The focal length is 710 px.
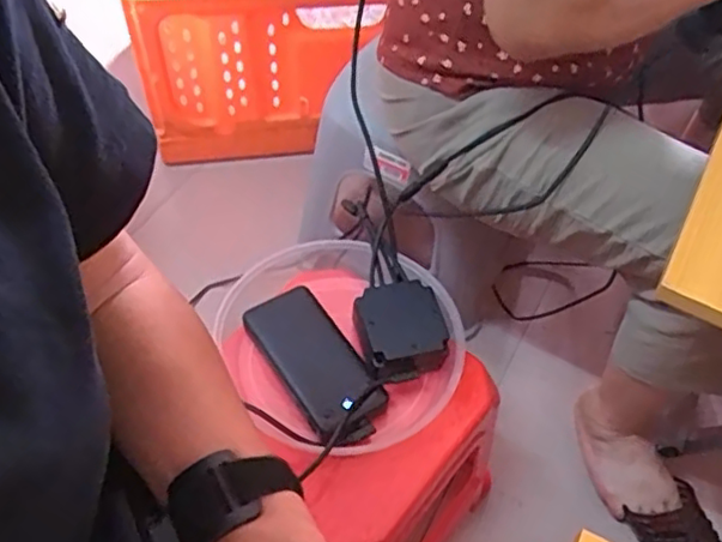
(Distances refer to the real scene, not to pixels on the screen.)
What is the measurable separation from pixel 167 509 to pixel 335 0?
0.750 meters

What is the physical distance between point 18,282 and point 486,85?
50.4 cm

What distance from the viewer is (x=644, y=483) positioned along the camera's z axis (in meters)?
0.841

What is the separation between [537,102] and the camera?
662mm

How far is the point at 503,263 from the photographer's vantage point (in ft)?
3.623

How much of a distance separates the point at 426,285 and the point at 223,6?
1.713ft

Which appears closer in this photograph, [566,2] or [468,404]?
[566,2]

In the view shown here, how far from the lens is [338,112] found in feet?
2.854

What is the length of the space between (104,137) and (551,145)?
17.56 inches

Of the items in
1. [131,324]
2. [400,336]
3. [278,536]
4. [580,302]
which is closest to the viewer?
[278,536]

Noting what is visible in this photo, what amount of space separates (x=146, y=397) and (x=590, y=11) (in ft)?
1.250

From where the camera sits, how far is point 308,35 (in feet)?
3.414

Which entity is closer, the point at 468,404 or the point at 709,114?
the point at 468,404

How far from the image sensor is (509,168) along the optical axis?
0.668m

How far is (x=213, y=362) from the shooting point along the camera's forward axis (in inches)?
13.99

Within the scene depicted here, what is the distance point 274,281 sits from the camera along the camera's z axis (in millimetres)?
1081

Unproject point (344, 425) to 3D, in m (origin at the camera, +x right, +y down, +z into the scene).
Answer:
(-0.015, 0.136, 0.622)

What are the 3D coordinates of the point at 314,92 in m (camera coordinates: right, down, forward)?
(-0.070, -0.269, 1.115)

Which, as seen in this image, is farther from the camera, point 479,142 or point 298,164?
point 298,164

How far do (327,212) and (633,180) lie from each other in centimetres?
45.9

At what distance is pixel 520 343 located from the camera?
103.9cm

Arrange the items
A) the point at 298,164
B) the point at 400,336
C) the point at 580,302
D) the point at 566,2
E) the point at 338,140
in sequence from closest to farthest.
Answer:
the point at 566,2 < the point at 400,336 < the point at 338,140 < the point at 580,302 < the point at 298,164

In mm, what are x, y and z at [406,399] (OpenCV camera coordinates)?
(44, 123, 673)
